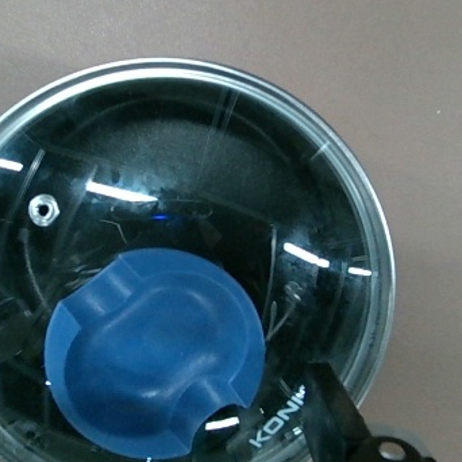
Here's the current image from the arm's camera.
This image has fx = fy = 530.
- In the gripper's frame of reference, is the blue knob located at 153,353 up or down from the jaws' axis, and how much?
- 1.4cm up
